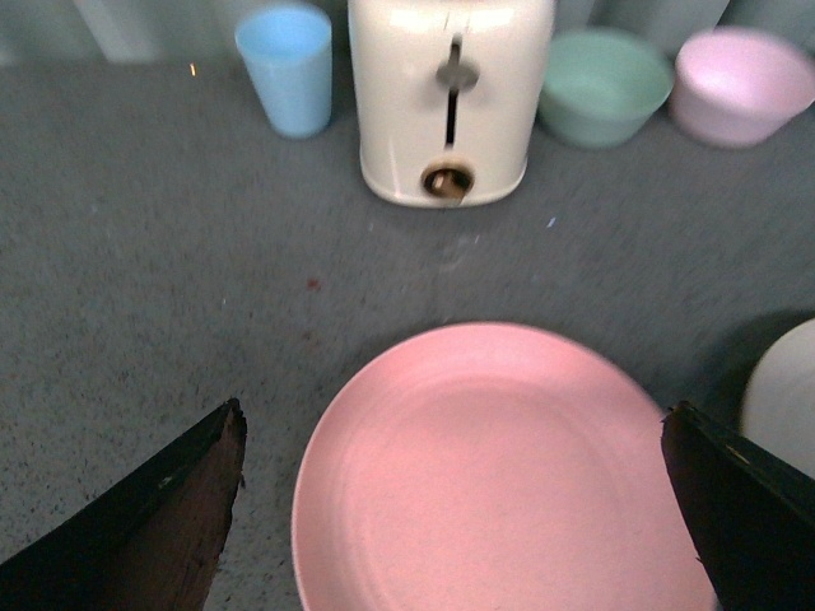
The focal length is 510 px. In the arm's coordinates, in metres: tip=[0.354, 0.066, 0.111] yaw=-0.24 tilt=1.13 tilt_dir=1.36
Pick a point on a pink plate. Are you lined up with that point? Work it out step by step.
Pink plate: at (481, 471)
Spot straight below the gripper: (438, 574)
Error right in the picture ≈ 0.028 m
Error up in the picture ≈ 0.057 m
Picture right, in the arm's axes = (cos(yaw), sin(yaw)) = (cos(-0.24), sin(-0.24)) = (0.971, -0.238)
Picture up, in the arm's axes = (-sin(yaw), cos(yaw)) = (0.238, 0.971)
Move = error right · picture right + error up · picture up = 0.028 · (0.971, -0.238) + 0.057 · (0.238, 0.971) = (0.041, 0.049) m
Target = tip + move = (0.354, 0.066) + (0.041, 0.049) = (0.395, 0.115) m
Distance to move = √(0.041² + 0.049²) = 0.064 m
Lined up (within 0.02 m)? 0.064 ≥ 0.02, so no
